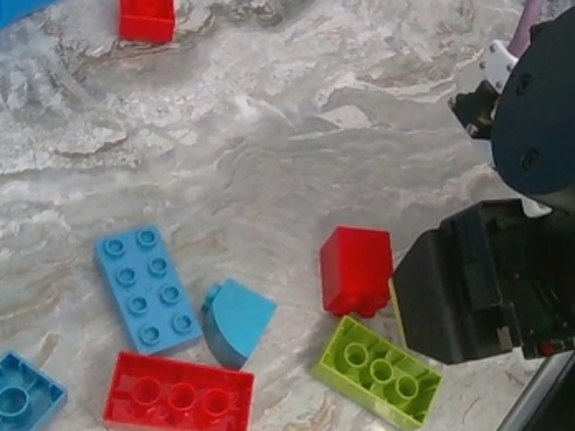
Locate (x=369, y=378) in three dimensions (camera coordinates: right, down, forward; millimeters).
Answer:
(43, 85, 334)

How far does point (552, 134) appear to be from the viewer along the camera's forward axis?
0.166 meters

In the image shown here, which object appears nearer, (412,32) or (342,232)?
(342,232)

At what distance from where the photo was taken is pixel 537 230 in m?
0.258

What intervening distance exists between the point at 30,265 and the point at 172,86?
14.0 cm

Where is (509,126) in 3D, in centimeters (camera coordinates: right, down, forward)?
(6.5, -2.6, 18.4)

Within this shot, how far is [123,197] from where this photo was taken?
0.366 m

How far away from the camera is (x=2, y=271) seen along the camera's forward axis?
1.084 ft

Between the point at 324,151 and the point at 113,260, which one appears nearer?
the point at 113,260

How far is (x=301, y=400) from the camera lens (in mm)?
338

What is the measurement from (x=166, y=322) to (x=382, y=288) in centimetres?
11.3

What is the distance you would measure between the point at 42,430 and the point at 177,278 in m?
0.091

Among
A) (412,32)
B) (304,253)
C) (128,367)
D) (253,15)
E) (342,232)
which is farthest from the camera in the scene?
(412,32)

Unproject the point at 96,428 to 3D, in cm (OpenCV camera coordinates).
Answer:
(-8.8, 9.9, 30.8)

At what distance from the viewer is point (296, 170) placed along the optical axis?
15.96 inches

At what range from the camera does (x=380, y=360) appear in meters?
0.337

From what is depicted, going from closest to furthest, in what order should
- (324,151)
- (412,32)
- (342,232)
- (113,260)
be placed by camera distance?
(113,260)
(342,232)
(324,151)
(412,32)

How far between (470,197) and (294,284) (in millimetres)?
146

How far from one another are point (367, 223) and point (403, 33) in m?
0.174

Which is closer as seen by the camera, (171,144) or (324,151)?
(171,144)

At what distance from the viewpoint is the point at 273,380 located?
33.9cm

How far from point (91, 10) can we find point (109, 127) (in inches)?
3.43

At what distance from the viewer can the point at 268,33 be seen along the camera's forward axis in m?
0.452
